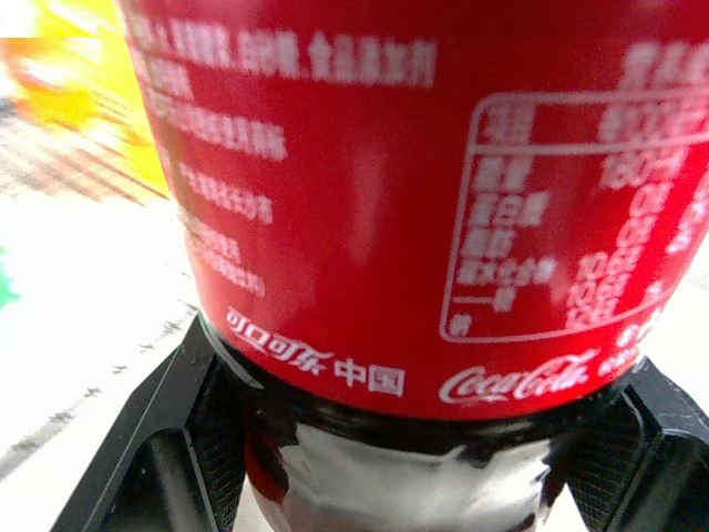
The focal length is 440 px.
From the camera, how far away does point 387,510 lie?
60 millimetres

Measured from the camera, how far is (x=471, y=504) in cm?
6.0

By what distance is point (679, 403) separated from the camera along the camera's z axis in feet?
0.20

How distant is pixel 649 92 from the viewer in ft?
0.13

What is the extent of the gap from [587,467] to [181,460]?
6.3cm

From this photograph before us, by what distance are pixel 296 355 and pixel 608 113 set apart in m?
0.04

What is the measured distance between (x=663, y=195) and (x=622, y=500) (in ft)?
0.15

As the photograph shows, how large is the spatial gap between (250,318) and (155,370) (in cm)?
2.2

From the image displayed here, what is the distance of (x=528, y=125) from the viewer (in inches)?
1.52

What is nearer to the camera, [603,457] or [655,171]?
[655,171]

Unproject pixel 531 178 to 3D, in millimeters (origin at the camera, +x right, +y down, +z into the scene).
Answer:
(17, -8, 41)

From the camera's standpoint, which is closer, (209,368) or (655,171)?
(655,171)

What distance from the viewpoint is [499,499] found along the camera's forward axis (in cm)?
6.1

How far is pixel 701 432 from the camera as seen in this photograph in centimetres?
5.7

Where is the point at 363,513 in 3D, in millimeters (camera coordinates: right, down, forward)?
(1, 35, 61)

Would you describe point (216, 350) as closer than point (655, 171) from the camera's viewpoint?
No

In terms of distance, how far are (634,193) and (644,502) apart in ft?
0.15

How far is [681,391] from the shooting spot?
6.3 centimetres

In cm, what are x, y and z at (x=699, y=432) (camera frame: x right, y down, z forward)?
(4.5, 2.2, 5.7)

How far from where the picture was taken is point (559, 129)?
0.04m
